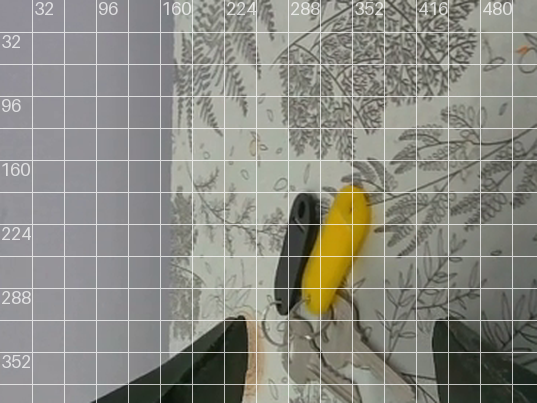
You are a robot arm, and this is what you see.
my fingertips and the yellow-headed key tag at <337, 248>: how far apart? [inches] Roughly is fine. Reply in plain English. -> My estimate: 2in.
